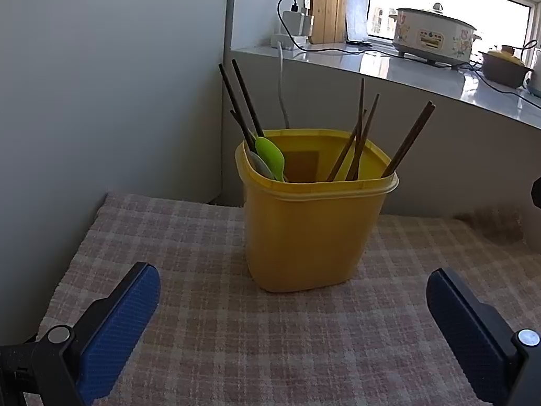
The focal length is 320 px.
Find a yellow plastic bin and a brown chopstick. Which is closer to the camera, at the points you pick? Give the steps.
Yellow plastic bin: pixel (307, 229), depth: about 27.3 cm
Brown chopstick: pixel (424, 118), depth: about 24.2 cm
Comparison: 24.2 < 27.3
Answer: brown chopstick
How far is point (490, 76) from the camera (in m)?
0.830
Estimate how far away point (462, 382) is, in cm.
22.6
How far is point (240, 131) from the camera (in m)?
0.629
